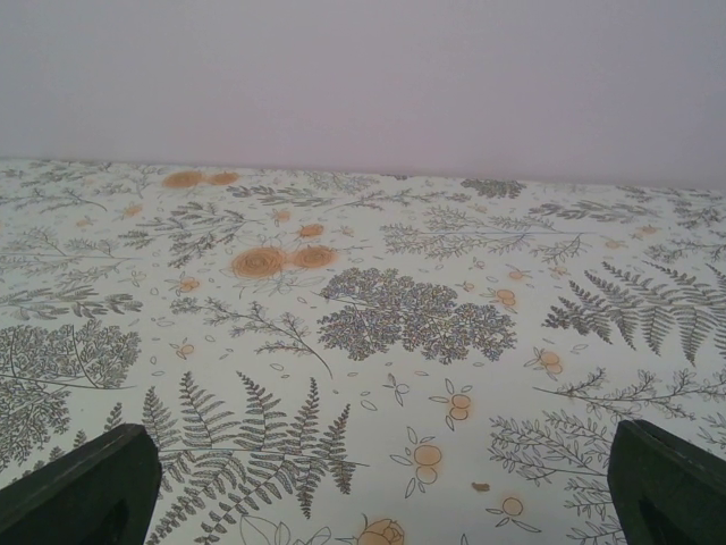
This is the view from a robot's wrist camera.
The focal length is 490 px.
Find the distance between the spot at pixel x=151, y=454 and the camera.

9.7 cm

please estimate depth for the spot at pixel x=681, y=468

7.2 cm

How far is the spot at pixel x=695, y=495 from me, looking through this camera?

6.9 cm

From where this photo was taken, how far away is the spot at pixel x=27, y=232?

41.5 cm

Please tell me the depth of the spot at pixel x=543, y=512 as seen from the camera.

20.1 cm

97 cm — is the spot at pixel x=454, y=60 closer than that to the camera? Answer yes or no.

yes

